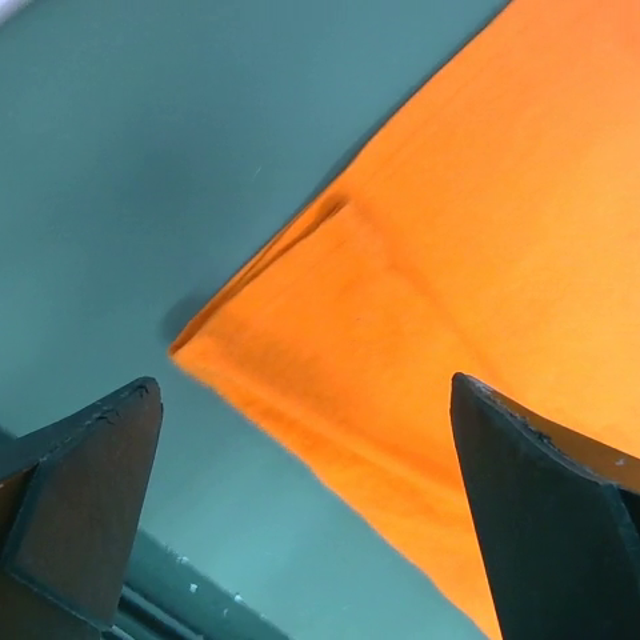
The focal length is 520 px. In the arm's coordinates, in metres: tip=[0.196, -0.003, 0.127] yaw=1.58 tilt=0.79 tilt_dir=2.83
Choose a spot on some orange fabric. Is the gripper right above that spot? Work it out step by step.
Orange fabric: pixel (520, 236)
Going straight down, the gripper lands at: (236, 331)
Offset right in the picture: about 0.160 m
Offset up in the picture: about 0.046 m
Picture right, in the arm's axes = (cos(yaw), sin(yaw)) = (cos(1.58), sin(1.58)) = (-0.009, 1.000)
Picture up, in the arm's axes = (-sin(yaw), cos(yaw)) = (-1.000, -0.009)
Move = offset right * picture right + offset up * picture up = 0.160 * (-0.009, 1.000) + 0.046 * (-1.000, -0.009) = (-0.047, 0.160) m
Target = tip + move = (0.196, -0.003) + (-0.047, 0.160) = (0.149, 0.157) m
Distance to move = sqrt((-0.047)^2 + 0.160^2) = 0.167 m
Lined up (within 0.02 m)? 0.167 >= 0.02, so no
